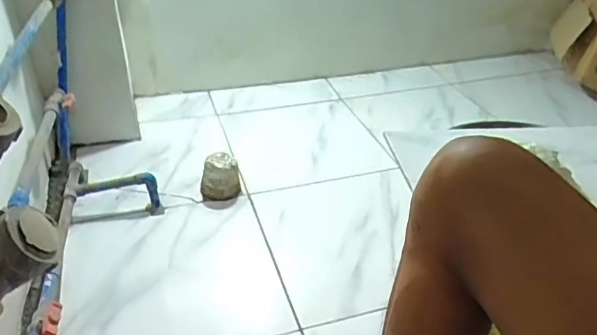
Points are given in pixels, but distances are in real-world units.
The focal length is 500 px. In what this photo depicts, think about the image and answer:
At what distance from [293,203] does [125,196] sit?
1.210 ft

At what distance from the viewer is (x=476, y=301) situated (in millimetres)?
460

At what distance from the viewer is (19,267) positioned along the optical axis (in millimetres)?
599

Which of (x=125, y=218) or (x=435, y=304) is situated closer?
(x=435, y=304)

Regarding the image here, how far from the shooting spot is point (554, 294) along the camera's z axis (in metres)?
0.445

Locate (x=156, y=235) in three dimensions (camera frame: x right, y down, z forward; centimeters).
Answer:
(-28.8, 13.8, 102.4)

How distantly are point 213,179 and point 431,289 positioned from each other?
67.7 cm

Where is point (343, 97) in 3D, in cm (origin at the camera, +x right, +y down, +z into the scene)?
(12.9, -20.2, 145.4)

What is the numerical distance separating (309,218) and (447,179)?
71.8 centimetres

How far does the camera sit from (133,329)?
886 mm

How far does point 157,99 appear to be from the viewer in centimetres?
133.8

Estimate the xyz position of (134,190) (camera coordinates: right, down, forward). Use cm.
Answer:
(-35.3, 5.0, 108.7)

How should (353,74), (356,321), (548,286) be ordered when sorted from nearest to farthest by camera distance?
(548,286), (356,321), (353,74)

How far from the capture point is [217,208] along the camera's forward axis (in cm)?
106.6

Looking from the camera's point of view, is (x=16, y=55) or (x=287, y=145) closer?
(x=16, y=55)

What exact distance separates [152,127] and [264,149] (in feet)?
0.955

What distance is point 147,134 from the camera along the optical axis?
123.7 cm

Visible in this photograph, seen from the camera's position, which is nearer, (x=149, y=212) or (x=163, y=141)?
(x=149, y=212)

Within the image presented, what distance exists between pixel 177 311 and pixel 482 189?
672 mm

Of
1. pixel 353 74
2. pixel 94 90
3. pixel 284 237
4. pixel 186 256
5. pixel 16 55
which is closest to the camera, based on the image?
pixel 16 55

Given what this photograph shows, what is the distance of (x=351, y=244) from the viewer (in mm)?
1086

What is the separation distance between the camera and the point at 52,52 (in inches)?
41.41

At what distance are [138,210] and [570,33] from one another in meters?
1.920
